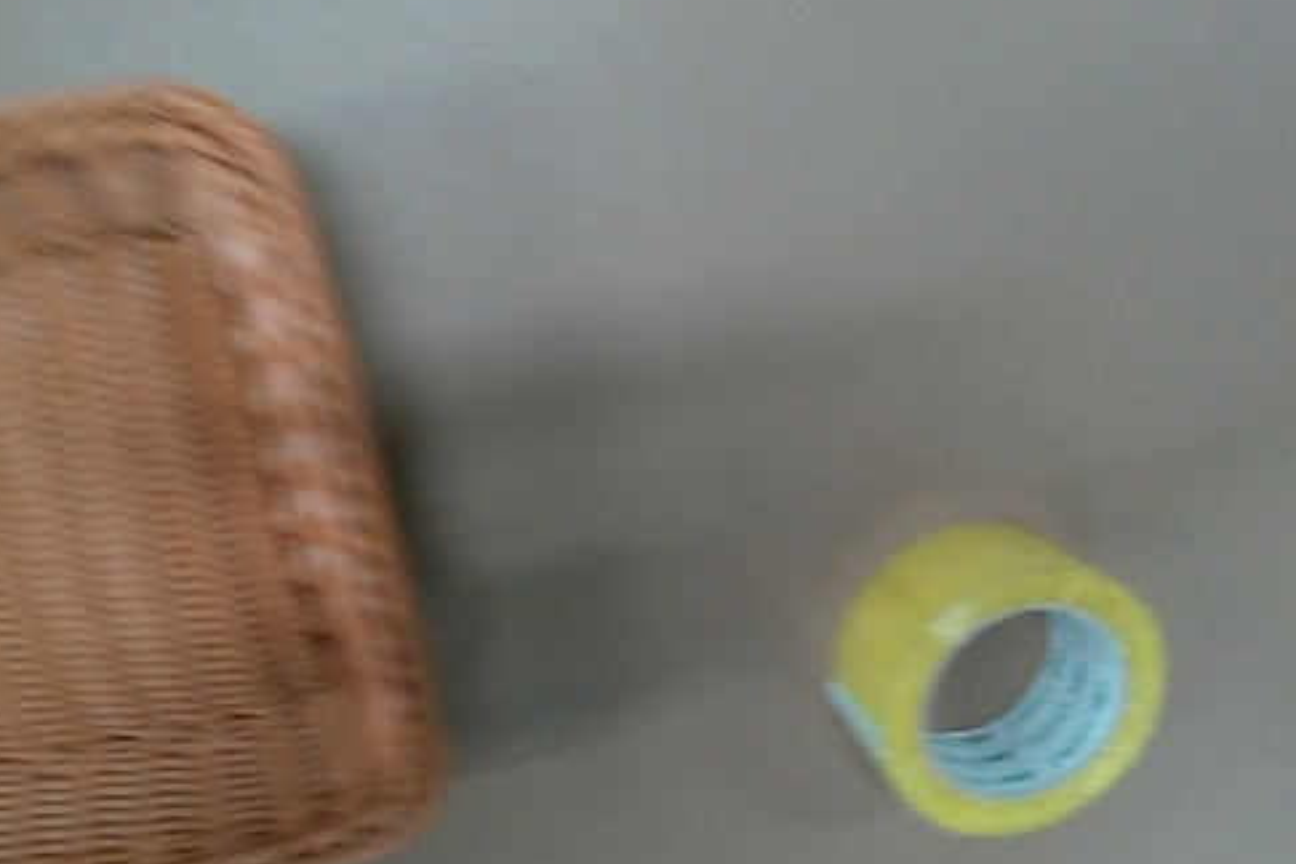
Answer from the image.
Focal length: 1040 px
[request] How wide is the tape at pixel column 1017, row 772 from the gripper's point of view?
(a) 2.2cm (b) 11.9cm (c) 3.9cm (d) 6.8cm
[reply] b
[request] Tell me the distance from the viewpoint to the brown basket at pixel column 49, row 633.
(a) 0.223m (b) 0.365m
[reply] b
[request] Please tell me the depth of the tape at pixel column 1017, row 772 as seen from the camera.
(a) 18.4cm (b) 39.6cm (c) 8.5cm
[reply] b
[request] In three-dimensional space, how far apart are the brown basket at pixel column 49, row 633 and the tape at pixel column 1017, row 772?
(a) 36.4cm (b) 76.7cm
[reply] a
